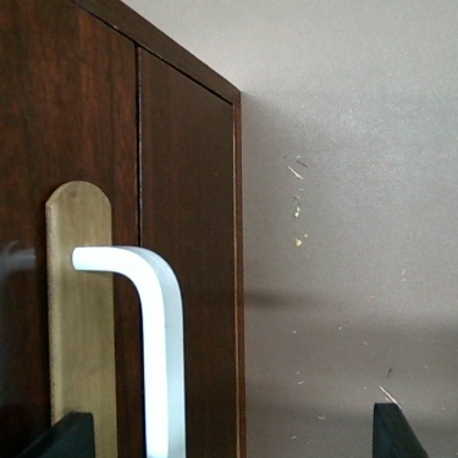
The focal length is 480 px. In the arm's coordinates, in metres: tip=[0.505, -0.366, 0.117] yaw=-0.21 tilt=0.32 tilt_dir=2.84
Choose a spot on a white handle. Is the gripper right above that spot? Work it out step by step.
White handle: pixel (154, 279)
Where the gripper would land: (314, 331)
Error right in the image ≈ -0.011 m
Error up in the image ≈ 0.054 m
Image right, in the arm's axes = (cos(yaw), sin(yaw)) = (cos(-0.21), sin(-0.21)) = (0.978, -0.208)
Image up, in the arm's axes = (-sin(yaw), cos(yaw)) = (0.208, 0.978)
Move = error right × image right + error up × image up = -0.011 × (0.978, -0.208) + 0.054 × (0.208, 0.978) = (0.000, 0.055) m
New position = tip + move = (0.505, -0.366) + (0.000, 0.055) = (0.505, -0.311) m
Length of the move = √(0.000² + 0.055²) = 0.055 m
Lined up (within 0.02 m)? 0.055 ≥ 0.02, so no
